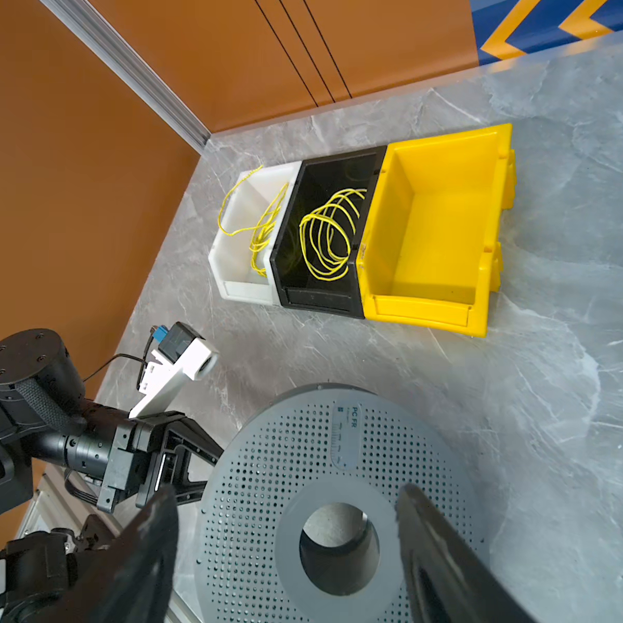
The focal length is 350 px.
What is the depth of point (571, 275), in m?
0.321
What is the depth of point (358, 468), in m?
0.234
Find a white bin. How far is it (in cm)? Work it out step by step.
Position in the image: (241, 284)
Endpoints: (241, 301), (260, 169)
Size in the image = sqrt((260 - 241)^2 + (301 - 169)^2) = 133 px
True size: about 18.6 cm
Depth = focal length * true size / size in the image = 350 * 18.6 / 133 = 48.9 cm
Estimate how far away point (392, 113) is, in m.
0.522
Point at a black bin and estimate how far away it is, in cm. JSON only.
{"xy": [327, 174], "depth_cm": 46.4}
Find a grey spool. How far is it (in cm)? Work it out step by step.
Position in the image: (335, 445)
Endpoints: (200, 504), (476, 504)
Size in the image = 476 - 200 = 276 px
True size: about 18.4 cm
Depth = focal length * true size / size in the image = 350 * 18.4 / 276 = 23.3 cm
